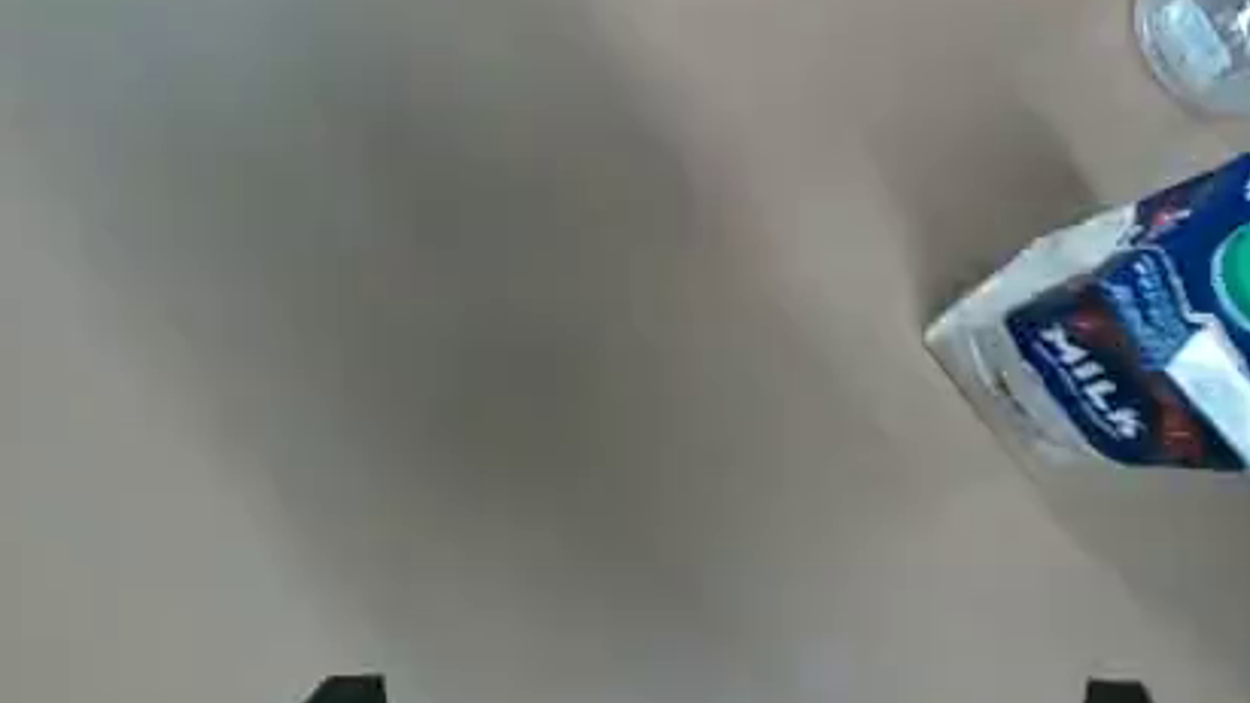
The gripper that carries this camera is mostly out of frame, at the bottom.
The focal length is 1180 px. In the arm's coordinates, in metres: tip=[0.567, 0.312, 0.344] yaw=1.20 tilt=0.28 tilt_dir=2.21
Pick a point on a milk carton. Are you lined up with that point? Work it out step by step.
Milk carton: pixel (1157, 321)
Going straight down, the gripper lands at: (674, 526)
Error right in the picture ≈ 0.130 m
Error up in the picture ≈ 0.068 m
Picture right, in the arm's axes = (cos(yaw), sin(yaw)) = (cos(1.20), sin(1.20)) = (0.362, 0.932)
Picture up, in the arm's axes = (-sin(yaw), cos(yaw)) = (-0.932, 0.362)
Move = error right * picture right + error up * picture up = 0.130 * (0.362, 0.932) + 0.068 * (-0.932, 0.362) = (-0.016, 0.146) m
New position = tip + move = (0.567, 0.312) + (-0.016, 0.146) = (0.551, 0.458) m
Length of the move = sqrt((-0.016)^2 + 0.146^2) = 0.147 m
Lined up (within 0.02 m)? 0.147 >= 0.02, so no
